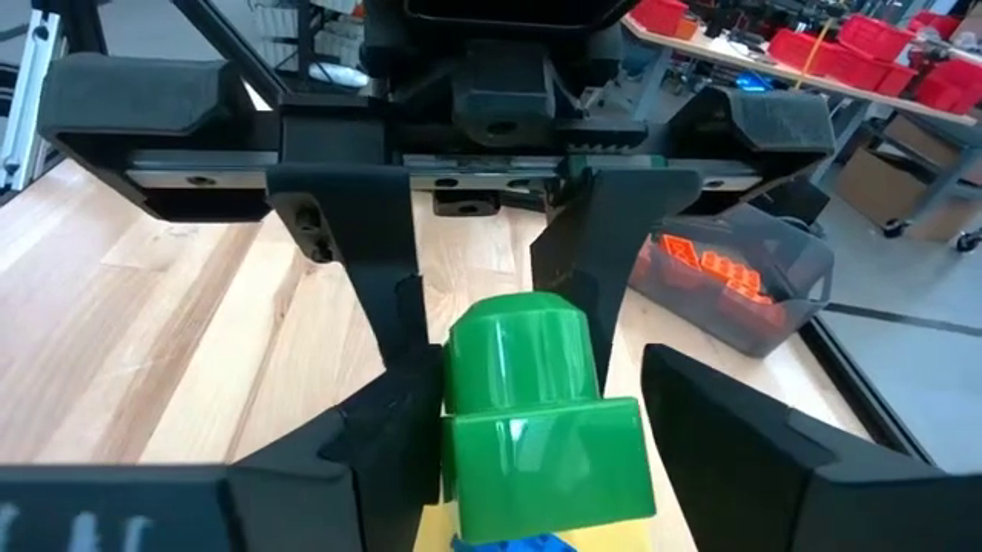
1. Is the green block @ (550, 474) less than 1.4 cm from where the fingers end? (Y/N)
N.
